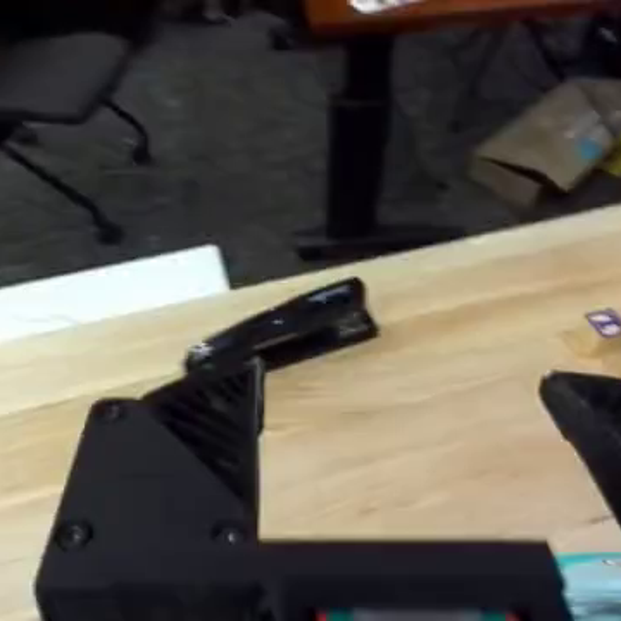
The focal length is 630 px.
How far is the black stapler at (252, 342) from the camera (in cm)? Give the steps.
Real size ≈ 17.0 cm
Edge pixels: (184, 364), (365, 307)
Apparent size = √((365 − 184)² + (364 − 307)²) = 190 px
Distance from the camera = focal length × real size / apparent size = 630 × 17.0 / 190 = 56.4 cm
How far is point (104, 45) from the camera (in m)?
1.786
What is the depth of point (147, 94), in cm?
246.1
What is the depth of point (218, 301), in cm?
62.3
